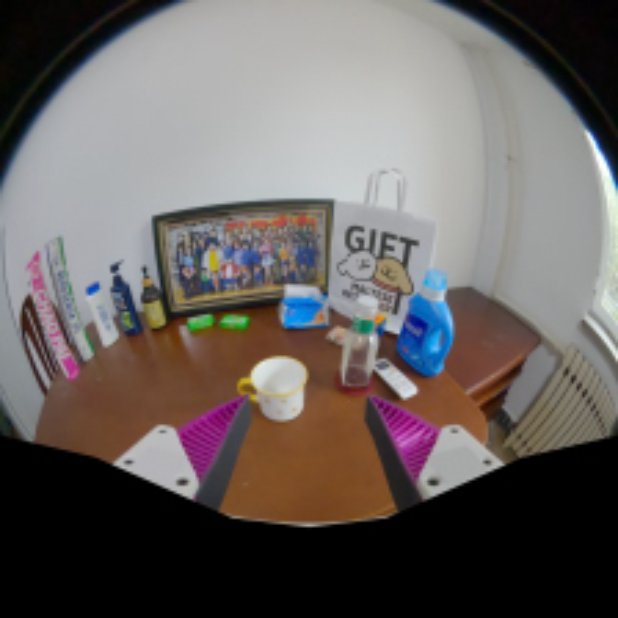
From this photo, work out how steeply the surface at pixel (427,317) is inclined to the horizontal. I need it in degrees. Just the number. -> 89
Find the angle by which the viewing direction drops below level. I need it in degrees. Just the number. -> 29
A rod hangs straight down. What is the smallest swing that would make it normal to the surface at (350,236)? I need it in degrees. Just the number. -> 87
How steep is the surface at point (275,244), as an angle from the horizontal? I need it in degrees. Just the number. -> 78
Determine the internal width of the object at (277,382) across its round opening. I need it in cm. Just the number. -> 8.5
